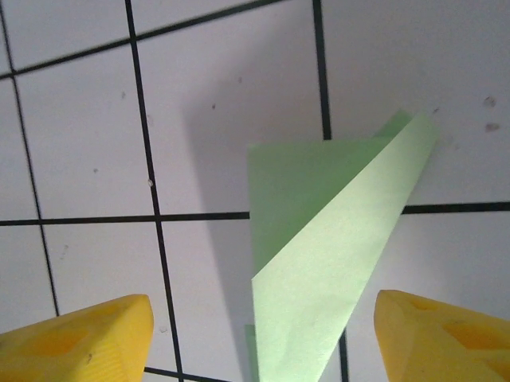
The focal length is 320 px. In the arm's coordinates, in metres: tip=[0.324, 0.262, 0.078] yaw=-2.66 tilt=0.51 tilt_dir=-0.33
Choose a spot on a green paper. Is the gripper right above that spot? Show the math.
Green paper: pixel (327, 242)
Where the gripper would land: (300, 262)
Error right in the picture ≈ 0.010 m
Error up in the picture ≈ 0.009 m
Picture right, in the arm's axes = (cos(yaw), sin(yaw)) = (cos(-2.66), sin(-2.66)) = (-0.886, -0.463)
Picture up, in the arm's axes = (-sin(yaw), cos(yaw)) = (0.463, -0.886)
Move = error right × picture right + error up × picture up = 0.010 × (-0.886, -0.463) + 0.009 × (0.463, -0.886) = (-0.005, -0.013) m
New position = tip + move = (0.324, 0.262) + (-0.005, -0.013) = (0.319, 0.249) m
Length of the move = √((-0.005)² + (-0.013)²) = 0.014 m
Lined up (within 0.02 m)? 0.014 < 0.02, so yes
